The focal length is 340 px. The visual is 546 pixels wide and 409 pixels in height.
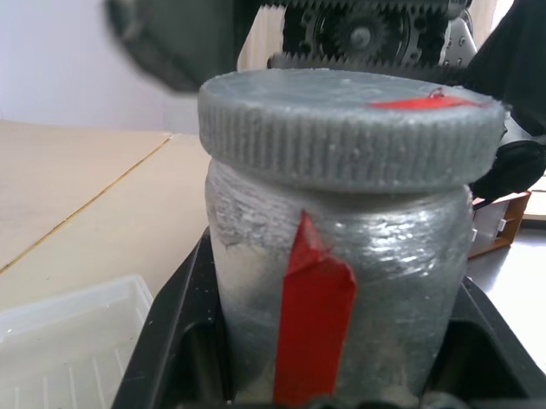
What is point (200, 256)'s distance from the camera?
0.074 m

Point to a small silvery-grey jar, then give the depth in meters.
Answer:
(344, 281), 0.053 meters

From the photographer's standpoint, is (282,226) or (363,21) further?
(363,21)

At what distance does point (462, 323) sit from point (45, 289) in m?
0.292

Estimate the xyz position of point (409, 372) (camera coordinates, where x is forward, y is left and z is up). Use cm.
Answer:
(5.9, -2.4, -2.9)

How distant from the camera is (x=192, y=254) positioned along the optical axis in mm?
76

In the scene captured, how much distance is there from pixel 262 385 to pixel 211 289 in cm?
2.0

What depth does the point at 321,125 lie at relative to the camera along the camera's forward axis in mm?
50

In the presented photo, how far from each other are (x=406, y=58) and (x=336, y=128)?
0.257ft

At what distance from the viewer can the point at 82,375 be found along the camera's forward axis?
19.5cm

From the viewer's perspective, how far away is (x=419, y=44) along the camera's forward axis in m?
0.111

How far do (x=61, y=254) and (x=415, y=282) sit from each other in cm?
32.7

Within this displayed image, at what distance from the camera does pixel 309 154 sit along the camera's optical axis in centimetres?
5.1

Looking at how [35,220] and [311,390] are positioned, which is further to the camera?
[35,220]

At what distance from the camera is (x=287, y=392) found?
5.7 centimetres

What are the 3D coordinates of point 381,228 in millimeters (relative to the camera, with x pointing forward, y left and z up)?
(54, -17, -4)

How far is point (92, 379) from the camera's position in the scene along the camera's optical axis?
194 mm

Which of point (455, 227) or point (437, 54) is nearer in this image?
point (455, 227)
